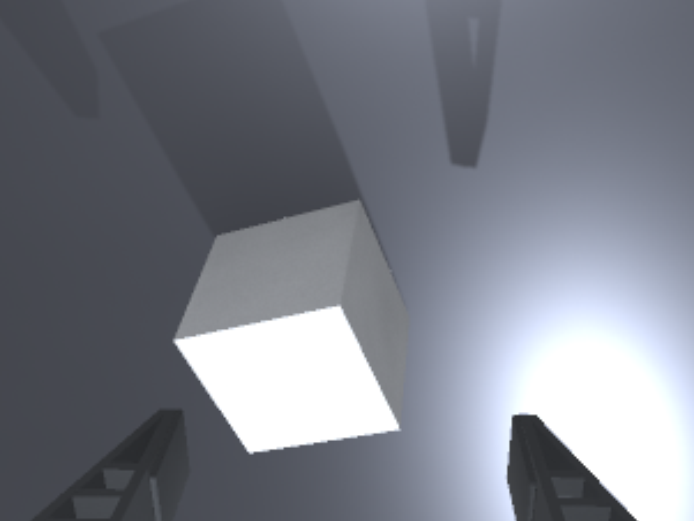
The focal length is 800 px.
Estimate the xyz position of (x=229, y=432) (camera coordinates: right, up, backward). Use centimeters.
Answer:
(-3.5, -5.1, -23.5)

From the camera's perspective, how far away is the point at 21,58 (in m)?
0.17

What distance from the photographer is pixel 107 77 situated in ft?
0.55

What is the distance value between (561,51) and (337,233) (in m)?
0.06

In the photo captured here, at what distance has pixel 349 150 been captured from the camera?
0.564ft

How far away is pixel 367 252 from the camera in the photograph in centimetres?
17.6

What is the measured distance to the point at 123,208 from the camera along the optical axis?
189 mm

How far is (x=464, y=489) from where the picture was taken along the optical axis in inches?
9.40

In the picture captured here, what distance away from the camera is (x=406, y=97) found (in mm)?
163

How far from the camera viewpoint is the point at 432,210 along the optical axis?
17.9 centimetres

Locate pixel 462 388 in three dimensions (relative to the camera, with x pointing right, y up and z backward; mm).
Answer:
(31, -34, -212)
